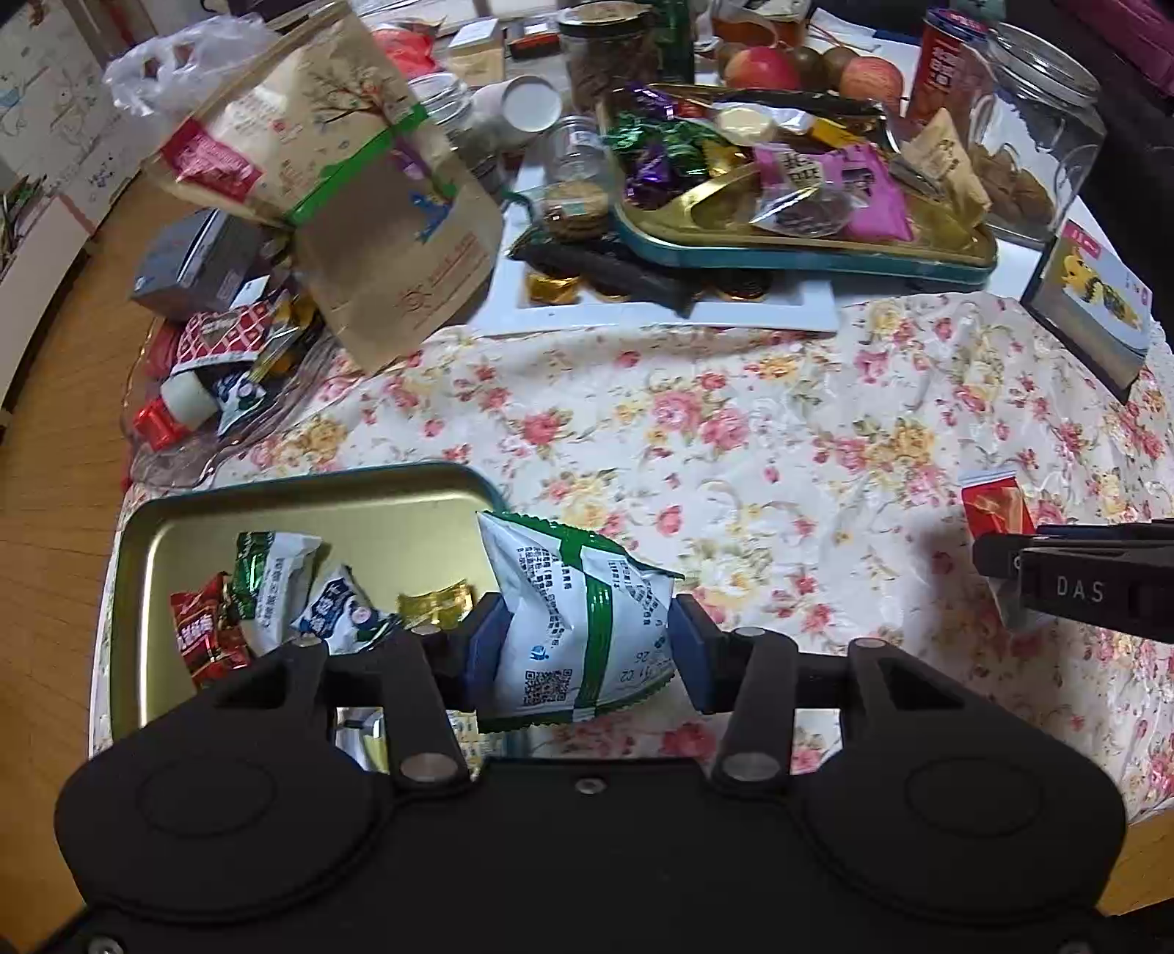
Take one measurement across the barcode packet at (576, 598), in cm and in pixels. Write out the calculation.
Actual size ~ 5.4 cm
Edge pixels: (576, 721), (577, 529)
Size in pixels = sqrt((577 - 576)**2 + (721 - 529)**2) = 192 px
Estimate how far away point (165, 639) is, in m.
0.29
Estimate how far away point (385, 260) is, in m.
0.31
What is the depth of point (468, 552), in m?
0.30
